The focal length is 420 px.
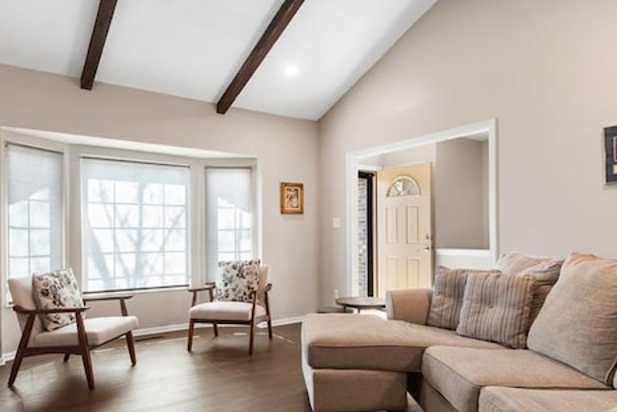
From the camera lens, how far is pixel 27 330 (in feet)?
8.87

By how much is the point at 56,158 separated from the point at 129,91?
0.98 m

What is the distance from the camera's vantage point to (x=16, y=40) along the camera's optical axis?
10.6 feet

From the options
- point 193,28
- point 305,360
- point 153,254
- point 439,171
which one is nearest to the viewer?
point 305,360

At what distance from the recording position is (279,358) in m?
3.50

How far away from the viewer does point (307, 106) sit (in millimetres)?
5050

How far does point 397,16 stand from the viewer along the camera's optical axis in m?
4.12

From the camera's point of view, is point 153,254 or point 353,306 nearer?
point 353,306

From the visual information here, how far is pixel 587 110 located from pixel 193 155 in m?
3.66

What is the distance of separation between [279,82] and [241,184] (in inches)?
50.0

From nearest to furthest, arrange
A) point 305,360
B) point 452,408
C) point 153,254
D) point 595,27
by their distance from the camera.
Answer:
point 452,408
point 305,360
point 595,27
point 153,254

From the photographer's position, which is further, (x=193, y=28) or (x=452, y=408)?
(x=193, y=28)

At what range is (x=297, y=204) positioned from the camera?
16.8 ft

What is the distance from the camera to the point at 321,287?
5.22m

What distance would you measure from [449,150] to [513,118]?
6.75 feet

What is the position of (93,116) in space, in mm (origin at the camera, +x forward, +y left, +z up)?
(3829, 2016, 834)

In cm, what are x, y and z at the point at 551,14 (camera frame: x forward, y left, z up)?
(326, -175, 139)

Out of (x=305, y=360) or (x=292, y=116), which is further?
(x=292, y=116)

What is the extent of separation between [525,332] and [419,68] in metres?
2.78

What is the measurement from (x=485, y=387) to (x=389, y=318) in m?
1.27

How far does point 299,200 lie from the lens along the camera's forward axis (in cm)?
515

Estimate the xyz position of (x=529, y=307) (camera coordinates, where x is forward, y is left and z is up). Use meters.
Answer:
(2.27, -1.16, -0.54)

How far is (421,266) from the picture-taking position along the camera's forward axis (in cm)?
533
